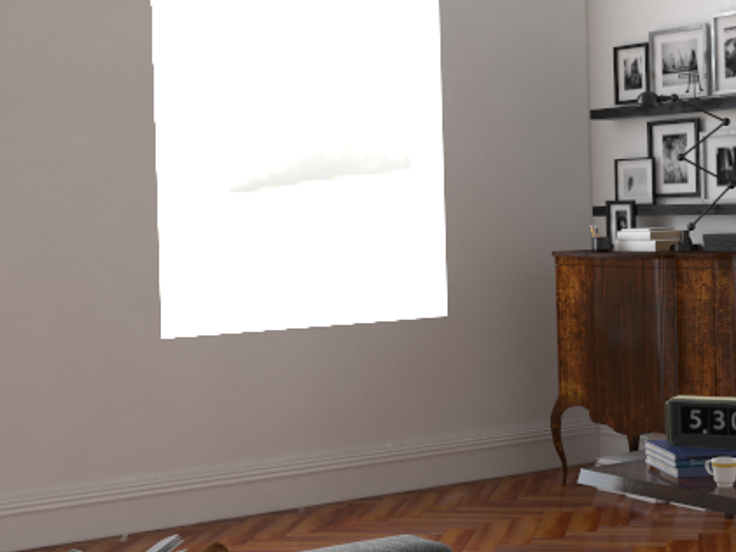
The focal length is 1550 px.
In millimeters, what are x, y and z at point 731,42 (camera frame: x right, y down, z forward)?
(1810, -1161, 7637)

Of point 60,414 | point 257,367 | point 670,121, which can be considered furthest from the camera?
point 670,121

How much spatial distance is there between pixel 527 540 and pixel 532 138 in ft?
8.29

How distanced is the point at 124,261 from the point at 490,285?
211 centimetres

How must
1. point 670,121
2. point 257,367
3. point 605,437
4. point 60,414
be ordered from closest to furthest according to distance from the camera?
point 60,414
point 257,367
point 670,121
point 605,437

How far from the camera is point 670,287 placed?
7.20m

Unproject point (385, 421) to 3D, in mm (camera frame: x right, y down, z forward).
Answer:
(90, 740, 7910)

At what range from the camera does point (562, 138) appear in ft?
27.9

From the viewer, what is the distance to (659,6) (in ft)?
26.5

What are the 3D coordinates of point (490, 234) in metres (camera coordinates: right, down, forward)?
(0.65, -0.22, 8.24)

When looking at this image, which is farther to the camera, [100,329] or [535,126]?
[535,126]

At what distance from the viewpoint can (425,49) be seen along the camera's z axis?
8149 millimetres

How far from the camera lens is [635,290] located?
7.35 m

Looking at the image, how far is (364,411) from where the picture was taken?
784 centimetres

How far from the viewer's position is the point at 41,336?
22.6ft

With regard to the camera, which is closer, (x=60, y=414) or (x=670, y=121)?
(x=60, y=414)

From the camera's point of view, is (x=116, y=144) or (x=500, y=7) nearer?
(x=116, y=144)

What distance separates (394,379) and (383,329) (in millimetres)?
268

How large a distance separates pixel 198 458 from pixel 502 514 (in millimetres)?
1452

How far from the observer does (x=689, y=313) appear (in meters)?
7.13

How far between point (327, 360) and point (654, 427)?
163 cm

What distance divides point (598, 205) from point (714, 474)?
4854mm

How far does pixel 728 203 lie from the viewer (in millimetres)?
7535
